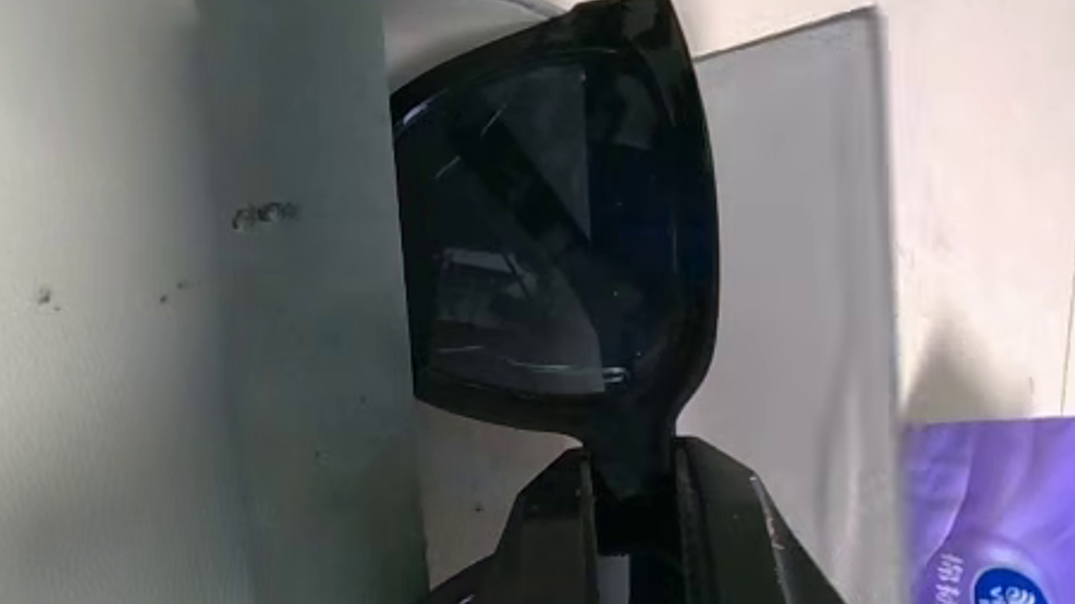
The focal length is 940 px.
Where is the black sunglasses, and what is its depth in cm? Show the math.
Position in the image: (548, 254)
Edges: (542, 21), (576, 435)
Apparent span = sqrt((576 - 542)**2 + (435 - 21)**2) = 415 px
Real span ~ 6.0 cm
Depth = focal length * real span / apparent span = 940 * 6.0 / 415 = 13.6 cm
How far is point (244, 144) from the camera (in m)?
0.132
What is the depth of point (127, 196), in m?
0.135
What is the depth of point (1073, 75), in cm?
44.1
